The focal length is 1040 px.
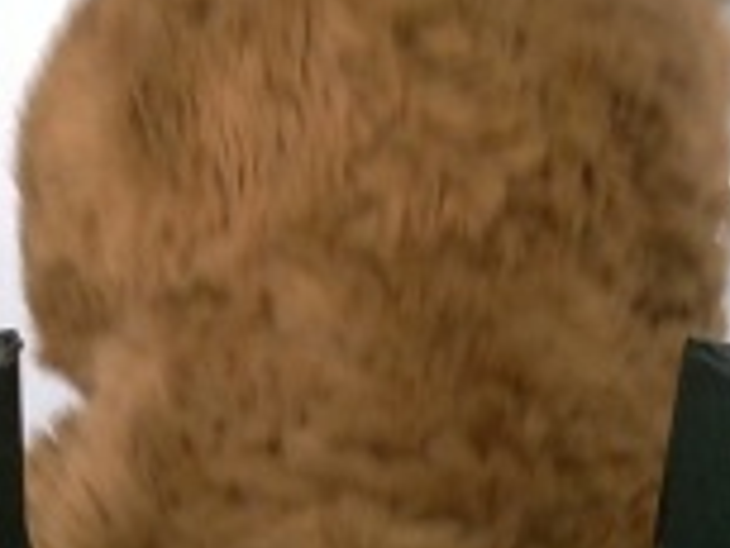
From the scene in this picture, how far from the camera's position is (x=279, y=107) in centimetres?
15.1

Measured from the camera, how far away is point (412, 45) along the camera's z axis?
5.95 inches

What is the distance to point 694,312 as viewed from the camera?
0.548ft

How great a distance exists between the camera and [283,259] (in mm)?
144

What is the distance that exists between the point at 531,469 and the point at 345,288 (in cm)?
3.4

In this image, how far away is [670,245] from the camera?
0.548 feet

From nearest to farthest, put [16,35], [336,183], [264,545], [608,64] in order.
1. [264,545]
2. [336,183]
3. [608,64]
4. [16,35]

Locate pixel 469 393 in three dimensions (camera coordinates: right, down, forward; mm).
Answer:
(13, 16, 136)

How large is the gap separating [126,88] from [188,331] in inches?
1.69

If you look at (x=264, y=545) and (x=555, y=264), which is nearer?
(x=264, y=545)

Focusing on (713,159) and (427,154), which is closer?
(427,154)

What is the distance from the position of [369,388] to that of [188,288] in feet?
0.106

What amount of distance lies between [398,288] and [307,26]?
4.2cm

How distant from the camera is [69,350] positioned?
6.90 inches

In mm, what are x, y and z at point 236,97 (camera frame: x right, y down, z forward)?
(-19, -26, 153)

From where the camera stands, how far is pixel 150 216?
0.512 feet

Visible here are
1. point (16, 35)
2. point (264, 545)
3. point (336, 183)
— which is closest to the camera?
point (264, 545)

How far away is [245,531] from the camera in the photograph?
0.417 feet

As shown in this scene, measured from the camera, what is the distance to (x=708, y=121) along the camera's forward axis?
0.185 meters

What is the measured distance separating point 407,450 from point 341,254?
0.095 ft

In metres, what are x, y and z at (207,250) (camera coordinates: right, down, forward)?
(-0.023, -0.003, 0.150)

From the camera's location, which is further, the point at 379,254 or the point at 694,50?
the point at 694,50

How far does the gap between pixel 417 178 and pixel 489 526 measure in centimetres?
4.8
